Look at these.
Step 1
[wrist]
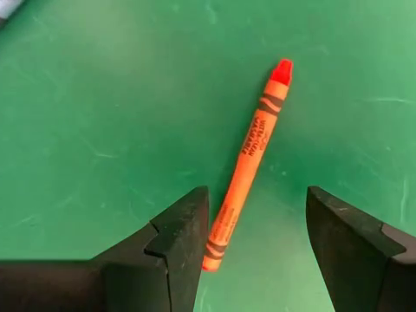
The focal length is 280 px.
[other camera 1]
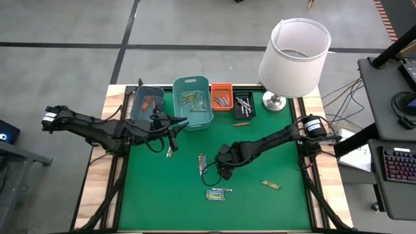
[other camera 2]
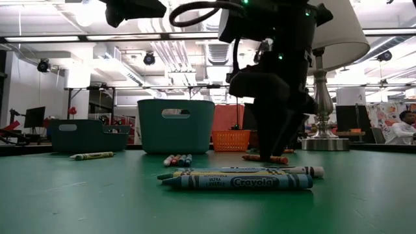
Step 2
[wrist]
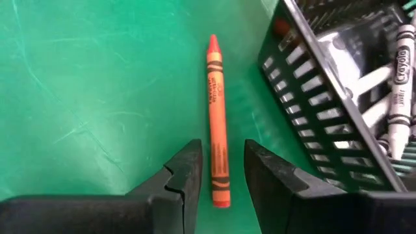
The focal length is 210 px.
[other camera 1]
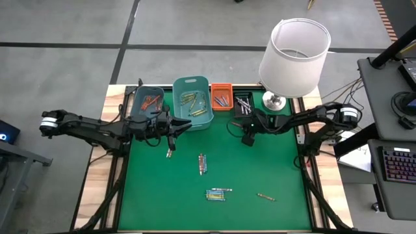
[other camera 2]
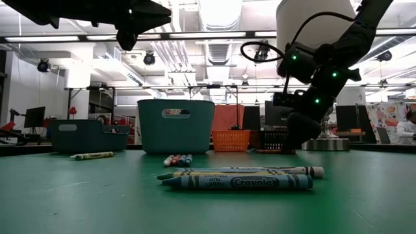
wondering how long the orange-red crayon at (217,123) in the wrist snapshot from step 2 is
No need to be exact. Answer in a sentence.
The length of the orange-red crayon at (217,123) in the wrist snapshot from step 2 is about 92 millimeters.

